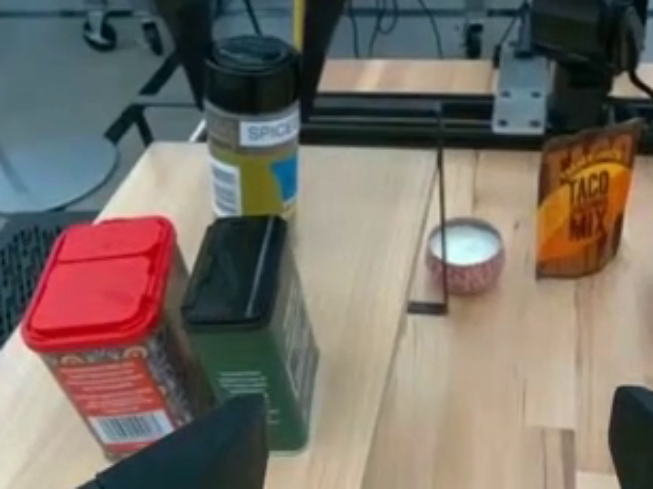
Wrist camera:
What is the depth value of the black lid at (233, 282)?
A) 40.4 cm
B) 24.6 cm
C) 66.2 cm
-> B
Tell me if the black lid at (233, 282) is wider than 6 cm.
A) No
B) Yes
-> A
